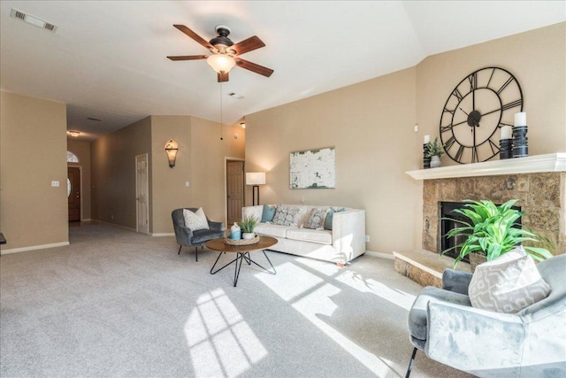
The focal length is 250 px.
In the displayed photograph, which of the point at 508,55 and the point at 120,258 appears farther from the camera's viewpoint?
the point at 120,258

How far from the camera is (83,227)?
763cm

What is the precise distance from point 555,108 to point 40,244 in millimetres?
7958

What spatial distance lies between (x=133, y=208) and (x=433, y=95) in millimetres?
7286

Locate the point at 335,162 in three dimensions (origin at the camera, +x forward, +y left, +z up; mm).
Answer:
(4676, -973, 490)

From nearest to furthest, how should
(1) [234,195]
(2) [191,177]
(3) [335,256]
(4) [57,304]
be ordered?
(4) [57,304]
(3) [335,256]
(2) [191,177]
(1) [234,195]

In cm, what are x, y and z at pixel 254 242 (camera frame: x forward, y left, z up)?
(330, 37, -69)

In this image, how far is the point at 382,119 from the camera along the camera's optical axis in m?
4.11

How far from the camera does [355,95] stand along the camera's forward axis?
4391mm

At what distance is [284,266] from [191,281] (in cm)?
129

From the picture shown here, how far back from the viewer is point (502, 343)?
1.22m

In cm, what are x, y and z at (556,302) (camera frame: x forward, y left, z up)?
(114, -123, -51)

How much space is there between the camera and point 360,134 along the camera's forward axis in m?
4.36

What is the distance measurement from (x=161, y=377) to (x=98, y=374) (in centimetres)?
41

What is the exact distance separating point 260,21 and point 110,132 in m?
7.18

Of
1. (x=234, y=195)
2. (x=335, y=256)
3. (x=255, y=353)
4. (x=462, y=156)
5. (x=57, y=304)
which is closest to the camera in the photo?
(x=255, y=353)

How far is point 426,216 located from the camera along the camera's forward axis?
11.5 feet

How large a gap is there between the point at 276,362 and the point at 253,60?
3.56 metres

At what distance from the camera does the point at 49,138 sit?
507 cm

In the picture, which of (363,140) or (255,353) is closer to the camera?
(255,353)

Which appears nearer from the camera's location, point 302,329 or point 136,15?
point 302,329

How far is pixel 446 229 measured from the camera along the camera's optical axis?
3348 millimetres

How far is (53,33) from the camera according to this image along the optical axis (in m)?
2.93
